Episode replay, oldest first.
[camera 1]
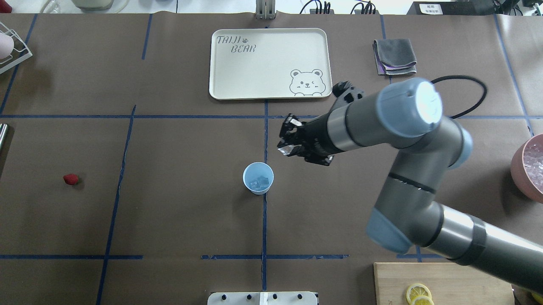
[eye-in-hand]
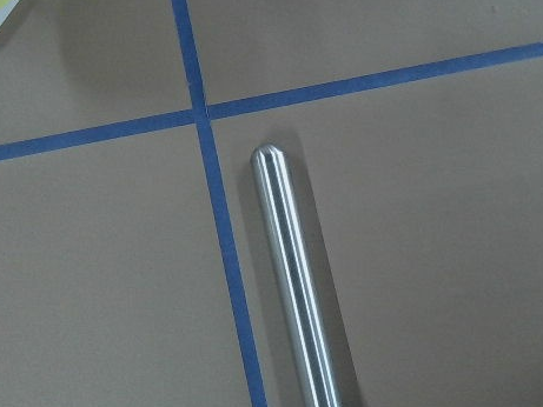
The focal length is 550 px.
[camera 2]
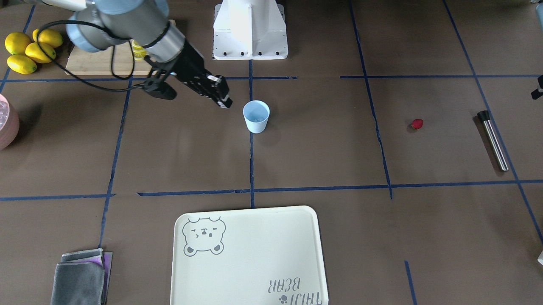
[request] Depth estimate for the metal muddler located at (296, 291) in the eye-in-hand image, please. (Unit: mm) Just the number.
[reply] 350
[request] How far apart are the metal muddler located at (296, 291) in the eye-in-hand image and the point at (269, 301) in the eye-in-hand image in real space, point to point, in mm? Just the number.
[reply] 22
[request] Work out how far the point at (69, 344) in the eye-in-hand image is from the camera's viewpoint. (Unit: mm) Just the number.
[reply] 363
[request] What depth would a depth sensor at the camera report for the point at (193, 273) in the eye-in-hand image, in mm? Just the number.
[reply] 362
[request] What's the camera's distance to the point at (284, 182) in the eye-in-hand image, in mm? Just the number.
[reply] 351
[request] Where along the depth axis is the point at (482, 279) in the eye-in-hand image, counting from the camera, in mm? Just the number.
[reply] 357
